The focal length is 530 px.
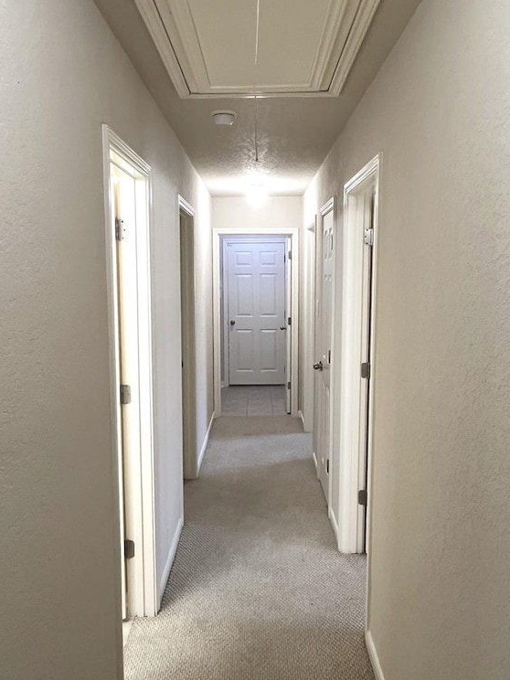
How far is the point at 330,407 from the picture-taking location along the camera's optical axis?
338cm

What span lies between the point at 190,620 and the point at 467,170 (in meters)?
2.21

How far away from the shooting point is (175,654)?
221cm

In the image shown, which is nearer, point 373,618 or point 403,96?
point 403,96

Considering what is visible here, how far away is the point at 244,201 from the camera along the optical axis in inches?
219

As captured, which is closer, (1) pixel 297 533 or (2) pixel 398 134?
(2) pixel 398 134

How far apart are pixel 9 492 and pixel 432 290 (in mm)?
1093

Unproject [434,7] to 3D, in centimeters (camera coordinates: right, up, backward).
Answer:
(46, 86, -138)

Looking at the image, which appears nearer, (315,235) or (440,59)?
(440,59)

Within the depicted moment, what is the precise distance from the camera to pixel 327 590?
266cm

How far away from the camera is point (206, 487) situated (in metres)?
3.89

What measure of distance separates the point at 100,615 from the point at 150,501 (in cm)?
82

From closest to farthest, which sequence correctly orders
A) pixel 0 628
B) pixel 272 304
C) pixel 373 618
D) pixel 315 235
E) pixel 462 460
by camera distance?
pixel 0 628 < pixel 462 460 < pixel 373 618 < pixel 315 235 < pixel 272 304

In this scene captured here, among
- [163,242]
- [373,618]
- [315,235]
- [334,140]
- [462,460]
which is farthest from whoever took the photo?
[315,235]

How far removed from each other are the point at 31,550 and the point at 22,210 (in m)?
0.68

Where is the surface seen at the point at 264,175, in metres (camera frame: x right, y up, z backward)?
(0.08, 1.31, -4.27)

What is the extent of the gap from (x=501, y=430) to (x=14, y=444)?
91 centimetres

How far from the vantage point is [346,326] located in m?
2.86

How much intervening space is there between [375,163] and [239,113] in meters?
0.82

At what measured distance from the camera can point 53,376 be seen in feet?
3.93

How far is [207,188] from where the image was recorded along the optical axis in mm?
4896

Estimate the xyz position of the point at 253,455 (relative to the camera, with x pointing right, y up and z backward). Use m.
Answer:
(-0.01, -0.98, -4.54)

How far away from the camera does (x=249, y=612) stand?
2487 mm
